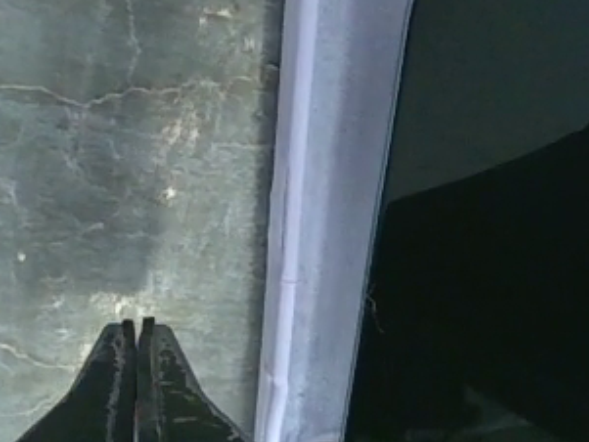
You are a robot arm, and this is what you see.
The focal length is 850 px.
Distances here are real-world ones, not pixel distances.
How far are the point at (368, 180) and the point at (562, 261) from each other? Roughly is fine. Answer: 4 centimetres
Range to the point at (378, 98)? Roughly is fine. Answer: 16 centimetres
